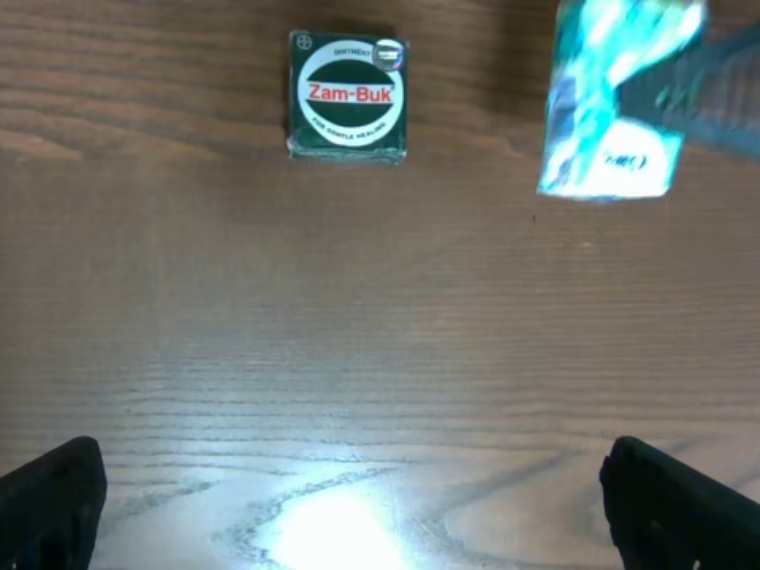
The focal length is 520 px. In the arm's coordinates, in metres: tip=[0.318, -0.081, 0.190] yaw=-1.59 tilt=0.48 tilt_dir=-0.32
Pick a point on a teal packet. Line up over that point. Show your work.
Teal packet: at (611, 157)
Spot straight below the gripper: (295, 344)
Offset right in the image: about 0.122 m
Offset up in the image: about 0.087 m
Image right, in the arm's axes = (cos(yaw), sin(yaw)) = (cos(-1.59), sin(-1.59)) = (-0.019, -1.000)
Image up, in the arm's axes = (-sin(yaw), cos(yaw)) = (1.000, -0.019)
Move = offset right * image right + offset up * image up = 0.122 * (-0.019, -1.000) + 0.087 * (1.000, -0.019) = (0.085, -0.124) m
Target = tip + move = (0.318, -0.081) + (0.085, -0.124) = (0.403, -0.205) m
Length of the move = sqrt(0.085^2 + (-0.124)^2) = 0.150 m
Lined up before the move (within 0.02 m)? 0.150 >= 0.02, so no
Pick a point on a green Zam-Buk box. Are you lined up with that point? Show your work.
Green Zam-Buk box: at (349, 68)
Spot straight below the gripper: (295, 344)
Offset right in the image: about 0.025 m
Offset up in the image: about 0.148 m
Image right, in the arm's axes = (cos(yaw), sin(yaw)) = (cos(-1.59), sin(-1.59)) = (-0.019, -1.000)
Image up, in the arm's axes = (-sin(yaw), cos(yaw)) = (1.000, -0.019)
Move = offset right * image right + offset up * image up = 0.025 * (-0.019, -1.000) + 0.148 * (1.000, -0.019) = (0.148, -0.028) m
Target = tip + move = (0.318, -0.081) + (0.148, -0.028) = (0.466, -0.109) m
Length of the move = sqrt(0.148^2 + (-0.028)^2) = 0.151 m
Lined up (within 0.02 m)? 0.151 >= 0.02, so no
